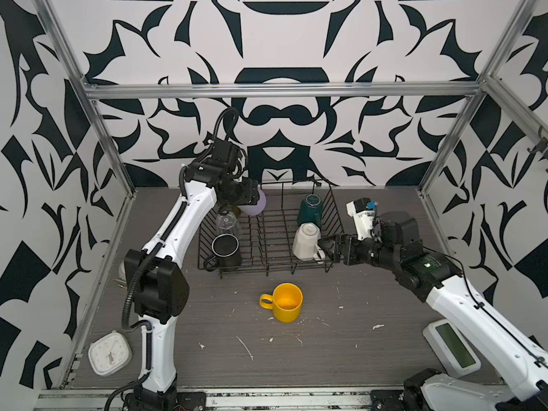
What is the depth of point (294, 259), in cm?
100.8
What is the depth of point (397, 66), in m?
0.922
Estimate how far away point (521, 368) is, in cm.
41.8
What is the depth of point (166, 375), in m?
0.643
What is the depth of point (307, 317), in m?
0.907
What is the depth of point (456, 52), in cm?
88.9
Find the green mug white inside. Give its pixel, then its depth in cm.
(310, 210), 101.4 cm
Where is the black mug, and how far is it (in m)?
(225, 256), 0.898 m
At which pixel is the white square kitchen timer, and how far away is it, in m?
(112, 352), 0.812 m
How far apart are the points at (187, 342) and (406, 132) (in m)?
0.993
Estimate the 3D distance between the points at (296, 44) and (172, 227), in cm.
64.3
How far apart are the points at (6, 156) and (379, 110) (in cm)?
102.6
